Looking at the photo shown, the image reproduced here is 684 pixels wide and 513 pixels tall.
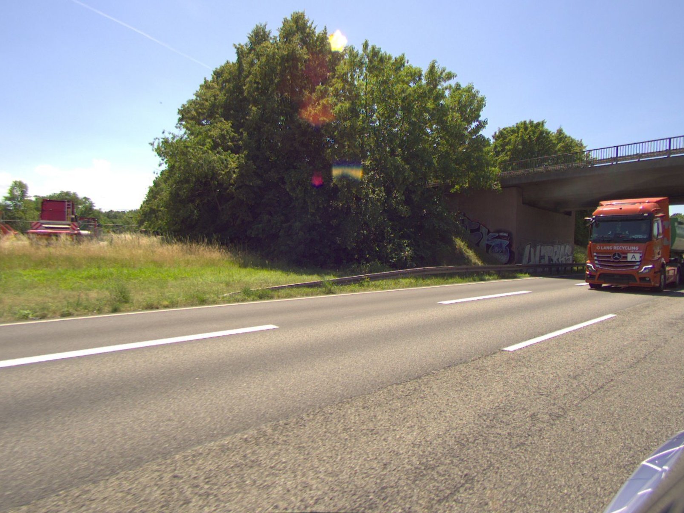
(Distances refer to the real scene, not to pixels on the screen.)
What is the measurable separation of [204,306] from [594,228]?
1643cm

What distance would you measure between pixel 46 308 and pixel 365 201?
60.5ft

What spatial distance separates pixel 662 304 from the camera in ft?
41.7

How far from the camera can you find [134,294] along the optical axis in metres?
10.8

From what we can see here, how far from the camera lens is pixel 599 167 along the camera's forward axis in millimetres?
25938

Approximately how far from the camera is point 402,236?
89.4ft

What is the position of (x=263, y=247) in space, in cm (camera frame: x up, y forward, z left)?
(54, 2672, 501)

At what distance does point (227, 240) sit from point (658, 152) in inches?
980

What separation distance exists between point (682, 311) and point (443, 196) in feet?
69.4

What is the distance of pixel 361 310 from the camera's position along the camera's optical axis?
1037 cm

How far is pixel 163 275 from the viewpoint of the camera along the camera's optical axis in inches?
628

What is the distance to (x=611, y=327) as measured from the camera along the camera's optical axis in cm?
876

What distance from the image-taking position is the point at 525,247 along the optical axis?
3156 cm

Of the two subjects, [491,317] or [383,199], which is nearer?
[491,317]

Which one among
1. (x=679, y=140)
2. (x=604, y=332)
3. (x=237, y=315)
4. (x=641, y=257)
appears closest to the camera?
(x=604, y=332)

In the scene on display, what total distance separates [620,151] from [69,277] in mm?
28354

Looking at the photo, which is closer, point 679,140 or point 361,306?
point 361,306

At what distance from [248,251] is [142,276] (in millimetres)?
11269

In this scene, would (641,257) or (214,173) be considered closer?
(641,257)

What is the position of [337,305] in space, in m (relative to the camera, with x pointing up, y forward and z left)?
(-1.24, 11.24, 0.14)

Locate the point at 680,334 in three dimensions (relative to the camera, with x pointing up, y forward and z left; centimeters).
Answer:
(-134, 803, -606)

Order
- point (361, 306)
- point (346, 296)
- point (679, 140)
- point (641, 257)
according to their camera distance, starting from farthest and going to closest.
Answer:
point (679, 140) → point (641, 257) → point (346, 296) → point (361, 306)

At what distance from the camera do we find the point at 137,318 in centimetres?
863
